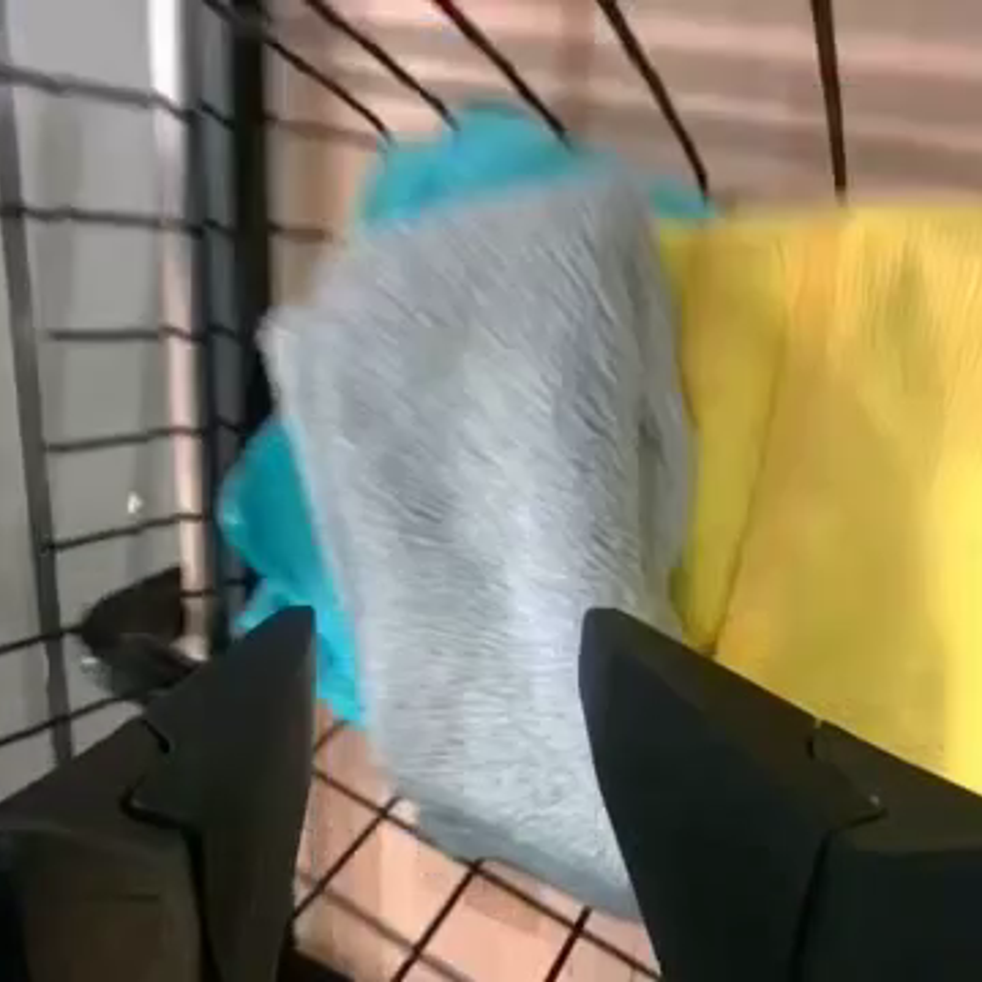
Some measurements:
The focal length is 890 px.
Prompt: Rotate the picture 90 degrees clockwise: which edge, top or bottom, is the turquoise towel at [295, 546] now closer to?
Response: top

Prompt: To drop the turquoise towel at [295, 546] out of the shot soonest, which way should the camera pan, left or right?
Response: right

